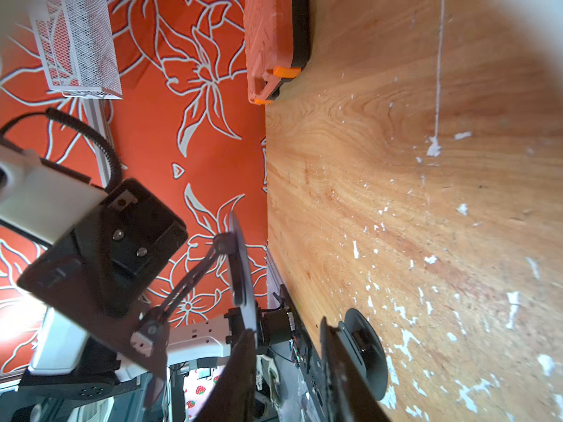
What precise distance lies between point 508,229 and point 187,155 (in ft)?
2.315

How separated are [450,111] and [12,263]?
98.6cm

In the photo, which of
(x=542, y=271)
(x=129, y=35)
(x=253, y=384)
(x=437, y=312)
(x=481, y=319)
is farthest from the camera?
(x=129, y=35)

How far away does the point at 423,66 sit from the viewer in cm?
16.6

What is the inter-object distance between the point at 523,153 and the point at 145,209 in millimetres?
253

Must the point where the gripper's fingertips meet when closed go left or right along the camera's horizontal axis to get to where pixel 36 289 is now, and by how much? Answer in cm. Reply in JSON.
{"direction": "left", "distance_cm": 13.9}

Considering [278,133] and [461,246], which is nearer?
[461,246]

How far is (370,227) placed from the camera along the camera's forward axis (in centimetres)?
24.4

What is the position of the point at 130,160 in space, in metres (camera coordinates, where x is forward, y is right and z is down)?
(0.654, -0.410, -0.128)

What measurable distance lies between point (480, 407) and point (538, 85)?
0.580ft

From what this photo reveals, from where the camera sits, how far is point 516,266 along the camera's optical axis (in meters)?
0.123

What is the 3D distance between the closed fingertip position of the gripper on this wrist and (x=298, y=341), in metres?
0.465

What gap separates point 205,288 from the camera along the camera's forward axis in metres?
0.827

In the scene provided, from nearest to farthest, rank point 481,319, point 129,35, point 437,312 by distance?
point 481,319
point 437,312
point 129,35

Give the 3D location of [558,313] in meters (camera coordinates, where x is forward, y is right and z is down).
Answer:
(0.109, 0.131, 0.045)

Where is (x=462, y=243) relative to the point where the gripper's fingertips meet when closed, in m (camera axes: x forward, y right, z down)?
(0.054, 0.114, -0.029)

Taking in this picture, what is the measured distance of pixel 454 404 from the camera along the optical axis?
0.549ft

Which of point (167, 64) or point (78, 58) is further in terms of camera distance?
point (167, 64)

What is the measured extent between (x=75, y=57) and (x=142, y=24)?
0.188 metres

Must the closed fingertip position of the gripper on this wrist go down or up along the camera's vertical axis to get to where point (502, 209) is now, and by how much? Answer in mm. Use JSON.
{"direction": "up", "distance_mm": 50}

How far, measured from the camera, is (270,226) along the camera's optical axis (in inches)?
28.71

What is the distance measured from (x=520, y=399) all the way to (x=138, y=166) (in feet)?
2.557

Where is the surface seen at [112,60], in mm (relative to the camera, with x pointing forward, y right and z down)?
(549, -388, -324)

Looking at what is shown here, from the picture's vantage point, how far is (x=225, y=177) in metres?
0.734

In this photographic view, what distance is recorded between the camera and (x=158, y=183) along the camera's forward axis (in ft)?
2.259

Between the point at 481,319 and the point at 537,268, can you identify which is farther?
the point at 481,319

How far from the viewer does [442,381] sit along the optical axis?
0.572ft
